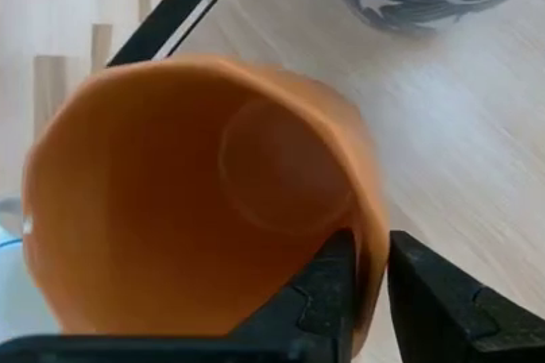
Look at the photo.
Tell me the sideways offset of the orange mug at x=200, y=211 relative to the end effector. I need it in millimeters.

56 mm to the left.

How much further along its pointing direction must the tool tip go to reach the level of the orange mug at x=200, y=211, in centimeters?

Roughly 4.5 cm.

